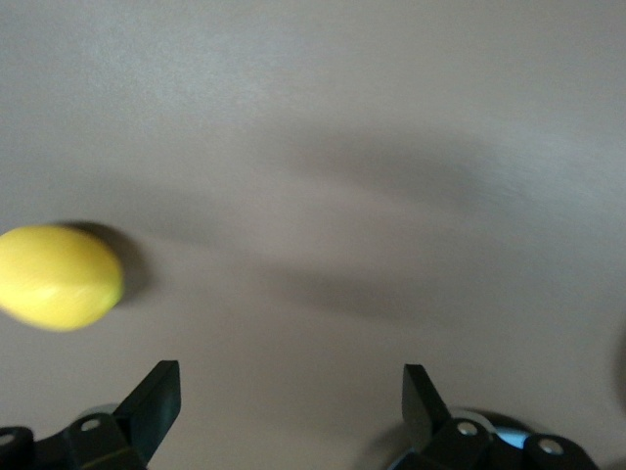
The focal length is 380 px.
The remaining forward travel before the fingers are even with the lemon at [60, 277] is 6.3 cm.
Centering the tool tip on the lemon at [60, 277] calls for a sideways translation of 14.2 cm left.
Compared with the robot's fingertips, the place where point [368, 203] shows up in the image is higher.
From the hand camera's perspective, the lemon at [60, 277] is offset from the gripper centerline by 3.4 cm up.
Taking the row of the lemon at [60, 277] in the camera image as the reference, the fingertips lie below it.
